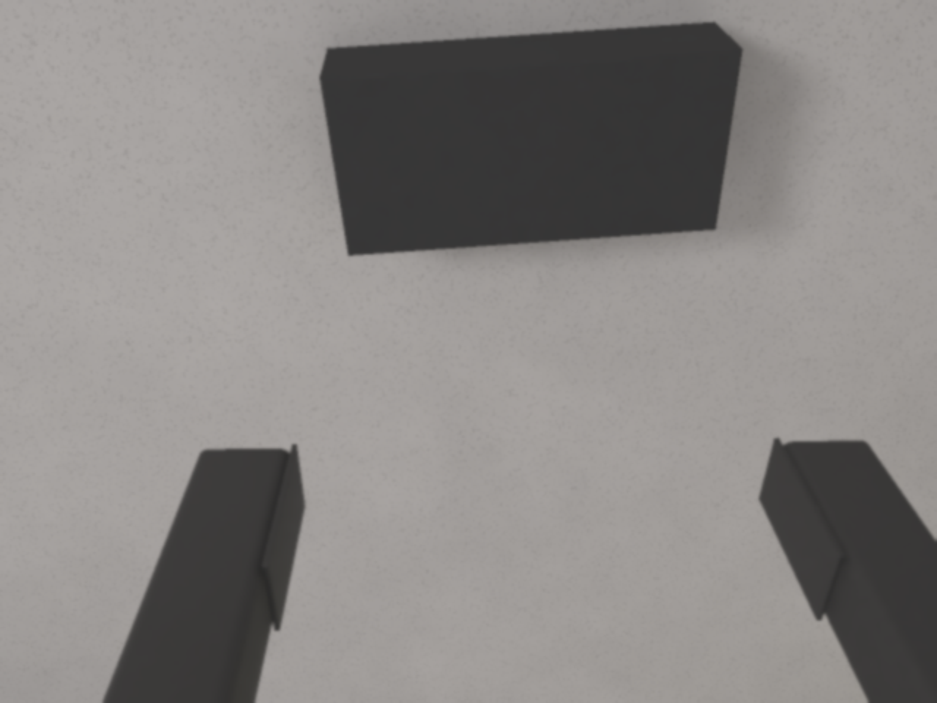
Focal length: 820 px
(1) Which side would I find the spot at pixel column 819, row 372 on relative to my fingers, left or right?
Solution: right
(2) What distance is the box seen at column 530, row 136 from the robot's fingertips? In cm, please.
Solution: 12.0 cm
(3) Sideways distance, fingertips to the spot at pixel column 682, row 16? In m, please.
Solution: right by 0.053 m
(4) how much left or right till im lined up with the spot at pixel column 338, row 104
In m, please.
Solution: left by 0.041 m
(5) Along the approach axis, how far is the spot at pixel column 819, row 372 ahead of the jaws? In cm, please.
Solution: 15.6 cm
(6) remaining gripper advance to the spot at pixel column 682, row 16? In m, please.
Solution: 0.144 m
